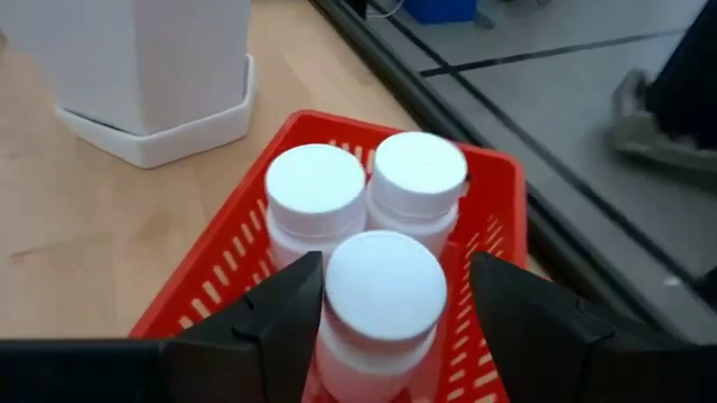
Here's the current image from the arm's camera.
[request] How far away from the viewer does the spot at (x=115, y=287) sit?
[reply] In this image, the depth of the spot at (x=115, y=287) is roughly 17.3 centimeters.
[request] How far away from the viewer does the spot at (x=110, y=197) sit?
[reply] The range from the camera to the spot at (x=110, y=197) is 21.0 centimeters.
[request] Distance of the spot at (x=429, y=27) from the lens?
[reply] The spot at (x=429, y=27) lies at roughly 232.3 centimeters from the camera.
